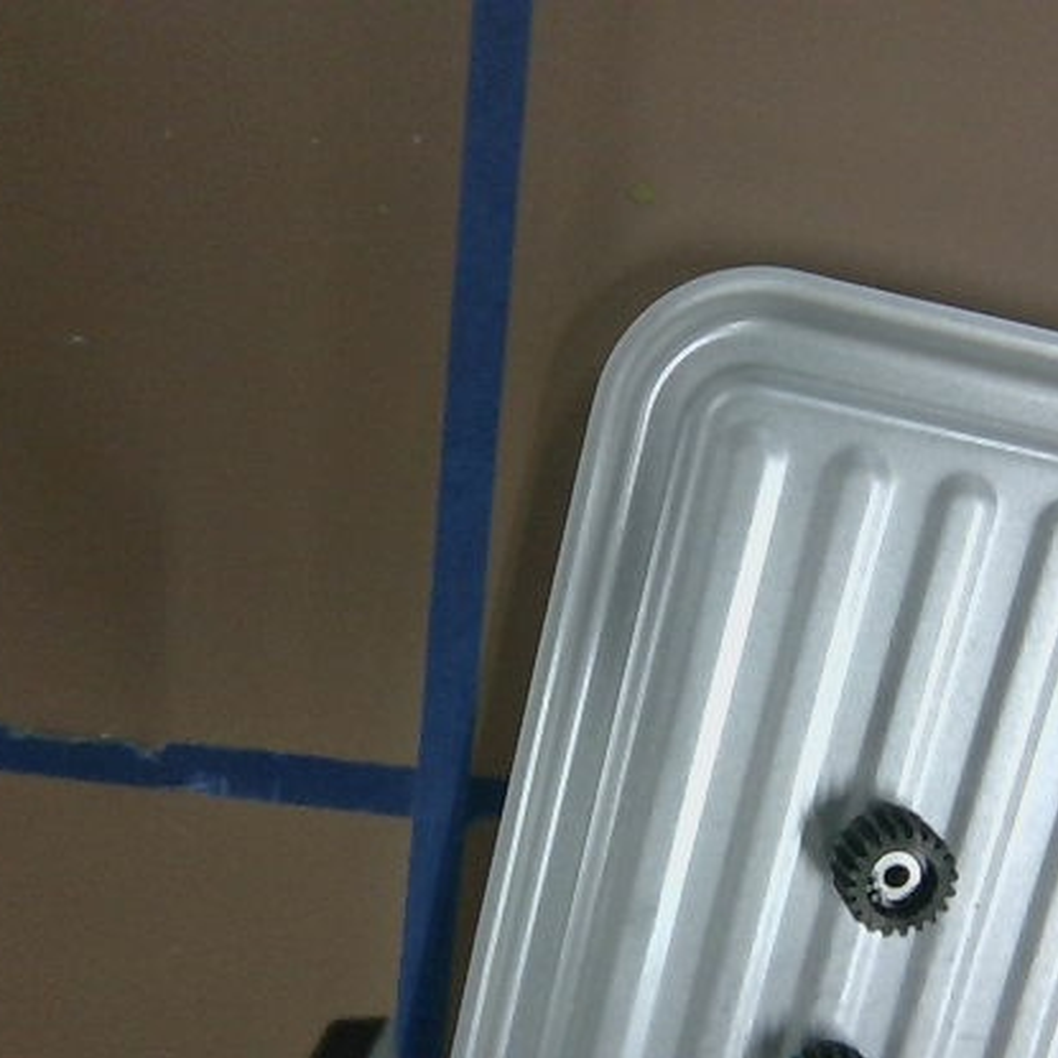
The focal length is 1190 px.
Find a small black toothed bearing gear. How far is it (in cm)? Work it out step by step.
Position in the image: (891, 860)
Endpoints: (846, 826), (936, 916)
Size in the image = √((936 - 846)² + (916 - 826)²) = 127 px
Physical size ≈ 2.3 cm
Distance = focal length × physical size / size in the image = 1190 × 2.3 / 127 = 21.6 cm
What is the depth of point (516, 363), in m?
0.211
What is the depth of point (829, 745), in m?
0.224
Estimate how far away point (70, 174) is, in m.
0.203
